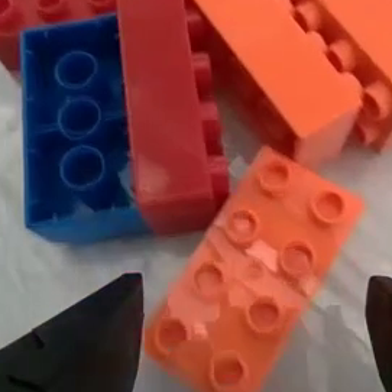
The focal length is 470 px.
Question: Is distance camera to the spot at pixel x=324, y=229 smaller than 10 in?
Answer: Yep.

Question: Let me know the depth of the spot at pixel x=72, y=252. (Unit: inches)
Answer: 5.9 in.

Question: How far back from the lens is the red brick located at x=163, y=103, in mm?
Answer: 125 mm.

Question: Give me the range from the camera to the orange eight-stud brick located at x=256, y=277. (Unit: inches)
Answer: 4.7 in.

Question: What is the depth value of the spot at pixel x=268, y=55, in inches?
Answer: 5.0 in.

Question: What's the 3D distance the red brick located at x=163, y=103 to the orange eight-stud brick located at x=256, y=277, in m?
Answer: 0.051 m.

